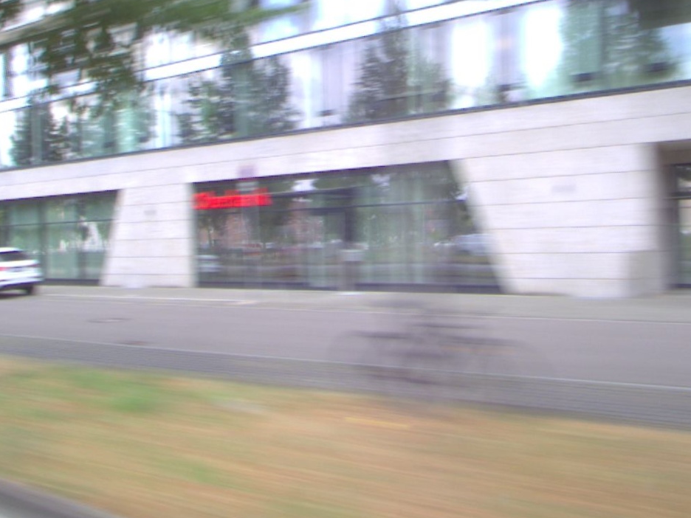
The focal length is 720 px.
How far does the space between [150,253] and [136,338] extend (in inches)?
531

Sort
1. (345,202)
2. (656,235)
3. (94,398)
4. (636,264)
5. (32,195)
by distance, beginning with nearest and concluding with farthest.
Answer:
(94,398)
(636,264)
(656,235)
(345,202)
(32,195)

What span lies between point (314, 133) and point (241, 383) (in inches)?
597

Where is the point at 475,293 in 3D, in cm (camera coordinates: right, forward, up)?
(349, 1924, -88)

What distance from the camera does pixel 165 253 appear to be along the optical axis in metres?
26.0

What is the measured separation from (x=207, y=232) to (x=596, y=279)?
13.7 m

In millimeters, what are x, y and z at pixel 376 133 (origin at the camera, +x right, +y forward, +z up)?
(905, 20688, 3449)

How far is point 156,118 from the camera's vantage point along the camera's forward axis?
26.8 m

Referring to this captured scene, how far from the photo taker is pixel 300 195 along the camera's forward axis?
2100cm

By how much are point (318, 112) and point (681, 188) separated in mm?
10768

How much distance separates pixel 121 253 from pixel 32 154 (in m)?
7.05

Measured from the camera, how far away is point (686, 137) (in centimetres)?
1592

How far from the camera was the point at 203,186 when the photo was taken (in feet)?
82.5

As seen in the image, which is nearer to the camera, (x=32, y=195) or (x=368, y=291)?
(x=368, y=291)

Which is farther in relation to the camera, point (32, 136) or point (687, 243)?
point (32, 136)

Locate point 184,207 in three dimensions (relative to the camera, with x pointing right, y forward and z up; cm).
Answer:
(-552, 2531, 171)

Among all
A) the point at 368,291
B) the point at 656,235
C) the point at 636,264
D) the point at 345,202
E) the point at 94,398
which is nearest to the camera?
the point at 94,398

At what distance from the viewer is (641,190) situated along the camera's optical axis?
16529 millimetres

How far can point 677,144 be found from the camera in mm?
16448

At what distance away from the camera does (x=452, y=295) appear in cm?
1922

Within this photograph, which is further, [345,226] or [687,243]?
[345,226]

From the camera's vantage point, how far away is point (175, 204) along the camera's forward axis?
2569 cm

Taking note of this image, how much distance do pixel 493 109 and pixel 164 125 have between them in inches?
501
